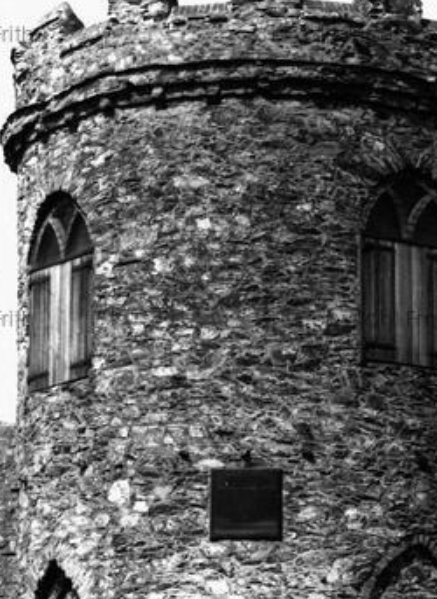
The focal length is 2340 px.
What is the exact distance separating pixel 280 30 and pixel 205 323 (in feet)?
10.8

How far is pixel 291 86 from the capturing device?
25.2 meters

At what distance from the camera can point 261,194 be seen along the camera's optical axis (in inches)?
984

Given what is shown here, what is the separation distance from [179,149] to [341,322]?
2573 millimetres

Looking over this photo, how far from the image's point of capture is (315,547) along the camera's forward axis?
24.2 meters

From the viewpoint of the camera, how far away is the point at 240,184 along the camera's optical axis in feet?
82.1

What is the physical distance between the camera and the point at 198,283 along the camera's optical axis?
2487 cm

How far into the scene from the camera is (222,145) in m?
25.2

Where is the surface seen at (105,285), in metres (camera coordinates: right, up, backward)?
(-1.22, 0.15, -25.37)

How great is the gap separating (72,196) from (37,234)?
3.16 ft

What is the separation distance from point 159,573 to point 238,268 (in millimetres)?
3330

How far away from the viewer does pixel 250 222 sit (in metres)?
24.9

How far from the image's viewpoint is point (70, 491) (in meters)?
25.4

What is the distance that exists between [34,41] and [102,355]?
4.18 m

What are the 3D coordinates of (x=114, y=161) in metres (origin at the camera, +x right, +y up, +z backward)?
(-1.14, 1.51, -25.65)

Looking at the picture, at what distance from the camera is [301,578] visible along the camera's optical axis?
79.2 feet

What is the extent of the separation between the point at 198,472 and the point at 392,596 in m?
2.41

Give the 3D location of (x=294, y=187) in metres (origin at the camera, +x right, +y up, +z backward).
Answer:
(0.81, 1.19, -25.03)
